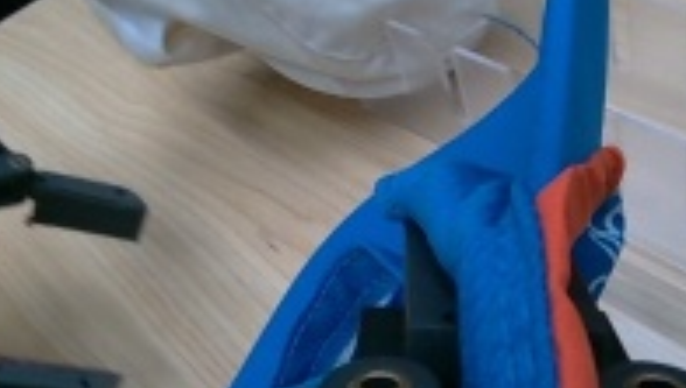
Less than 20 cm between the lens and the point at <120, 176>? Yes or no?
No
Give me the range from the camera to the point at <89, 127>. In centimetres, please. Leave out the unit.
44.9
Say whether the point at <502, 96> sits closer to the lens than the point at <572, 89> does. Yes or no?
No
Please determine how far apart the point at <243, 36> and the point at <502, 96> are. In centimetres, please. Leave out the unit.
11.1
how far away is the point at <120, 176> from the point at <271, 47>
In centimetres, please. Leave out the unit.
13.1
